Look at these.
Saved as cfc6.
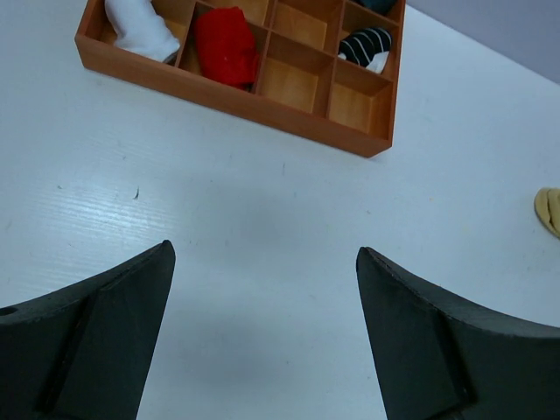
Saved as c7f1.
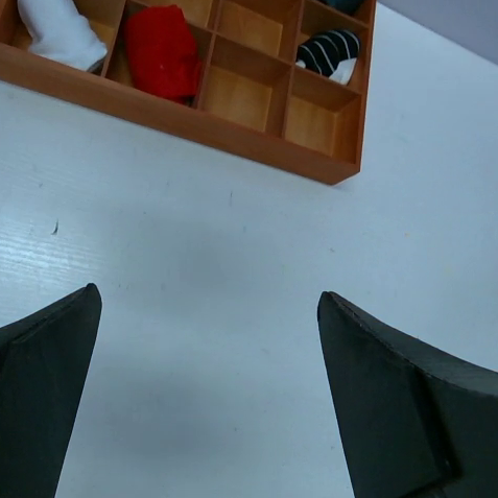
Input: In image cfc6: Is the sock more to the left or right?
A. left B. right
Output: B
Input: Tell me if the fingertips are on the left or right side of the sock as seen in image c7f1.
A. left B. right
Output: A
